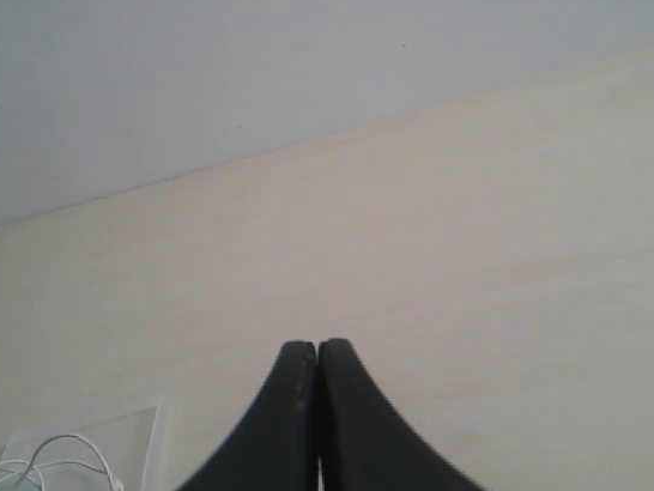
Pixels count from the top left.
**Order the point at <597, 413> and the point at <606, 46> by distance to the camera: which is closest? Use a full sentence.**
The nearer to the camera, of the point at <597, 413> and the point at <606, 46>, is the point at <597, 413>.

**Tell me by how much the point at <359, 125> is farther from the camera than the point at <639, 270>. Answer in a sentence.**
The distance from the camera to the point at <359, 125> minus the distance to the point at <639, 270> comes out to 33.0 cm.

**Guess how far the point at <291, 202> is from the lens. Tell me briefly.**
The point at <291, 202> is at a depth of 60.3 cm.

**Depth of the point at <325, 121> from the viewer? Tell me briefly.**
The depth of the point at <325, 121> is 71.9 cm.

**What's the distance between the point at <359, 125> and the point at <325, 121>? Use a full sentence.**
Between the point at <359, 125> and the point at <325, 121>, the distance is 4.3 cm.

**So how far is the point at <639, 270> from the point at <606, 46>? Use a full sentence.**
Measured in 3D, the distance from the point at <639, 270> to the point at <606, 46> is 39.4 cm.

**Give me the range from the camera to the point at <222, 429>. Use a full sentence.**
From the viewpoint of this photo, the point at <222, 429> is 37.6 cm away.

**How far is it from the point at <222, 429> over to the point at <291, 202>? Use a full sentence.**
The real-world distance between the point at <222, 429> and the point at <291, 202> is approximately 27.9 cm.

